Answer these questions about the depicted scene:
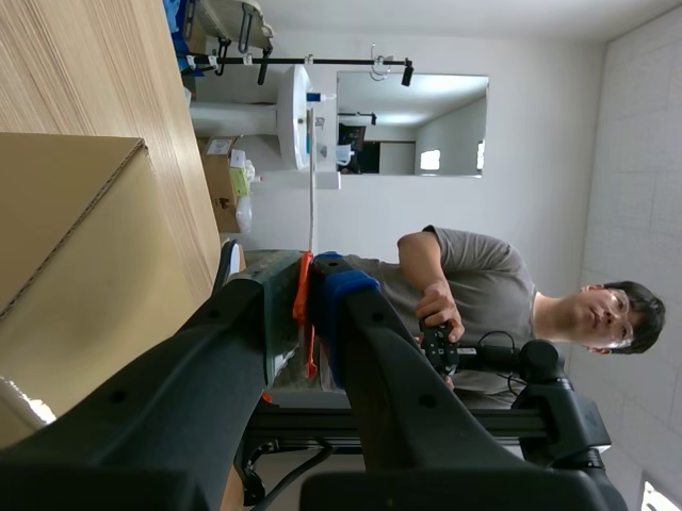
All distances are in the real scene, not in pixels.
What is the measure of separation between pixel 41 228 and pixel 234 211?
2.106m

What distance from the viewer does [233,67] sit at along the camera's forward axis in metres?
2.209

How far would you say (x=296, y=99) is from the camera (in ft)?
6.757

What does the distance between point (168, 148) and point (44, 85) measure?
7.61 inches

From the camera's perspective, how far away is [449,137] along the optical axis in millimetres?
2504

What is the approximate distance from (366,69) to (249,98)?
0.677 metres

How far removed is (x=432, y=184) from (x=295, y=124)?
34.28 inches

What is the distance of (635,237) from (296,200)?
1765mm

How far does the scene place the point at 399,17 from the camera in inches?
80.87

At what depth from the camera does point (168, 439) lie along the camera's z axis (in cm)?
6.4

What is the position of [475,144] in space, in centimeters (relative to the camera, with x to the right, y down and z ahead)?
(76.2, -64.5, 246.5)

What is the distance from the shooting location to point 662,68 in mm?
1882

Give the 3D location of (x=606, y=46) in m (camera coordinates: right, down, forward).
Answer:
(1.422, -1.133, 2.251)

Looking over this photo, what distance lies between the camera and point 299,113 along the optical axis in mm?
2145

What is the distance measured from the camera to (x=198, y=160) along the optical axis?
540 millimetres

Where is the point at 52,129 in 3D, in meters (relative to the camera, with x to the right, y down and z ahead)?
(-0.184, -0.077, 0.257)

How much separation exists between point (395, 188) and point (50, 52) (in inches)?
89.49

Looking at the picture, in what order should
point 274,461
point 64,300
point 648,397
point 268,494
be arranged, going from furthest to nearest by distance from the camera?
point 648,397 → point 274,461 → point 268,494 → point 64,300

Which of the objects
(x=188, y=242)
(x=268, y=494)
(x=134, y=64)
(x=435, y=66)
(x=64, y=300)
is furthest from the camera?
(x=435, y=66)

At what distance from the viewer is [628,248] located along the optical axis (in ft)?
6.837

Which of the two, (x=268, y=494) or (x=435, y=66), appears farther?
(x=435, y=66)

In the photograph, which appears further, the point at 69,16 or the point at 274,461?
the point at 274,461

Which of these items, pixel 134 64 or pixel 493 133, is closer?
pixel 134 64
